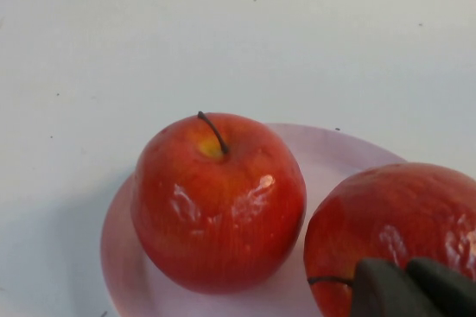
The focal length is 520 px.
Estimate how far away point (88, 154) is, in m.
0.326
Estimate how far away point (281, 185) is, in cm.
21.7
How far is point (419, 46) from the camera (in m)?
0.440
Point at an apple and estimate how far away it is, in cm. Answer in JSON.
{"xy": [219, 199], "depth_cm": 20.6}
